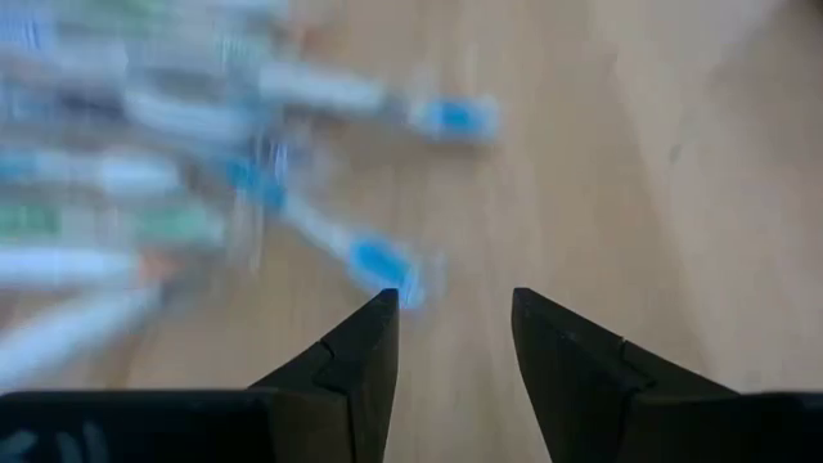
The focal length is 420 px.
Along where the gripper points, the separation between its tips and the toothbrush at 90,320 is 2 centimeters.
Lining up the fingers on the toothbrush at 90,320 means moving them 12 centimeters to the left and 2 centimeters down.
